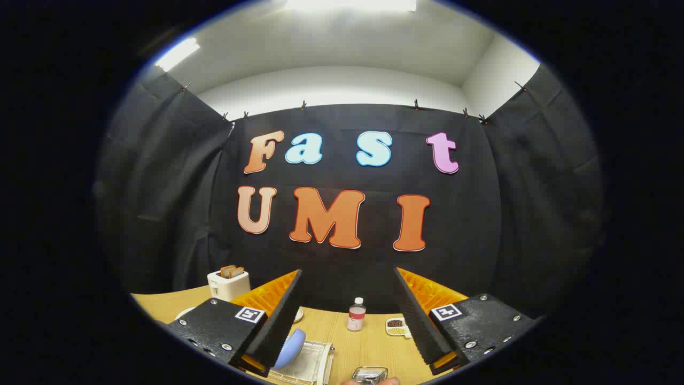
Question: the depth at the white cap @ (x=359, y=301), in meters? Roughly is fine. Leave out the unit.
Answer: 0.47

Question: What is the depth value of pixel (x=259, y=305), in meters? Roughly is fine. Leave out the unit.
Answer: 0.08

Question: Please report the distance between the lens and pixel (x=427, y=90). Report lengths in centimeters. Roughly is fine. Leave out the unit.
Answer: 103

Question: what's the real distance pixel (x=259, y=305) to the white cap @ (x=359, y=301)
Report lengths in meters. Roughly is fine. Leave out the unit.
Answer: 0.51

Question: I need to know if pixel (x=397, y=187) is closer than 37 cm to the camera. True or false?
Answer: False.

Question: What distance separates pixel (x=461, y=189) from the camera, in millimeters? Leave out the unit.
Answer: 722

